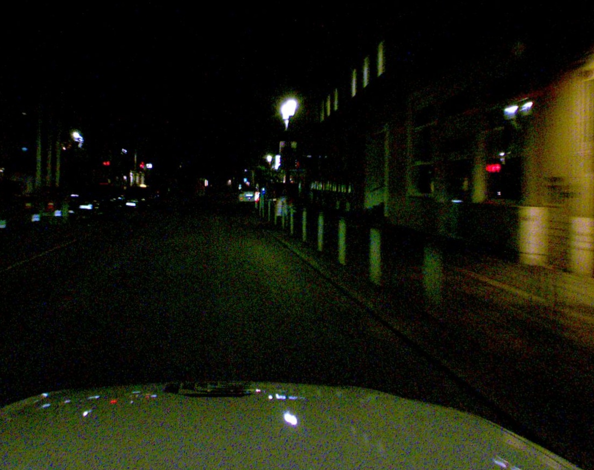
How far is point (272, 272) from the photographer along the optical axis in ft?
30.8

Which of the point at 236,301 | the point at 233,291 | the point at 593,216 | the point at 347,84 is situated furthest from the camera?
the point at 347,84

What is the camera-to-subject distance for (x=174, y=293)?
729cm

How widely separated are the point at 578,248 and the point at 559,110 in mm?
2438

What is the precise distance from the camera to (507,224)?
11.5 metres

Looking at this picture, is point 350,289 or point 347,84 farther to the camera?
point 347,84

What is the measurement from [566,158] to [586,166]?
1.99 feet

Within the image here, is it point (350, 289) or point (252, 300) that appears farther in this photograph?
point (350, 289)

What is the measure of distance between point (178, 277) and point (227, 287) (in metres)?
1.10

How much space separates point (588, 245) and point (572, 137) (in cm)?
181

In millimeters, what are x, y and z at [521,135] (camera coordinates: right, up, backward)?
(4461, 2072, -11821)

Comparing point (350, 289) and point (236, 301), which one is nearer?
point (236, 301)

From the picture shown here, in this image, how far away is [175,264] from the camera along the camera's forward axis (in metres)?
9.86

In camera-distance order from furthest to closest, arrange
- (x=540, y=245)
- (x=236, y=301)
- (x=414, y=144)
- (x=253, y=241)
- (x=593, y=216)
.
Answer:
1. (x=414, y=144)
2. (x=253, y=241)
3. (x=540, y=245)
4. (x=593, y=216)
5. (x=236, y=301)

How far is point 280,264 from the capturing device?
1043cm

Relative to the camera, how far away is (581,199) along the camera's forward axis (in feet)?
31.2

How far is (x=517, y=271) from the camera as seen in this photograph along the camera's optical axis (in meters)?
9.98

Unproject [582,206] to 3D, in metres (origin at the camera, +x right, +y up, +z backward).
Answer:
(4.42, 0.51, -9.48)

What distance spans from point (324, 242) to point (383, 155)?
11.4 metres

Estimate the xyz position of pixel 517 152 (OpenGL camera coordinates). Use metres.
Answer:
(4.40, 1.75, -11.94)

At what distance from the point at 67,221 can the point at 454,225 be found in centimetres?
1298

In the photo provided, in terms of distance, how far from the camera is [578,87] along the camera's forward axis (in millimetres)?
9461

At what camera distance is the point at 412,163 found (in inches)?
715
